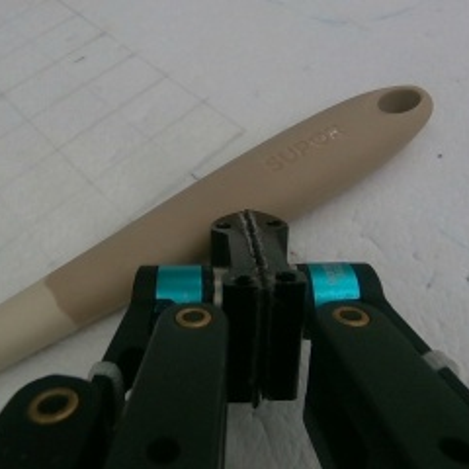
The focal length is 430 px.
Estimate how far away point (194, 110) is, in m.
0.144
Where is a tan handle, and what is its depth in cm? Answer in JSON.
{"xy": [298, 170], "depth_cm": 9.6}
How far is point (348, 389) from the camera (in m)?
0.057
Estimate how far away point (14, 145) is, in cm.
14.3
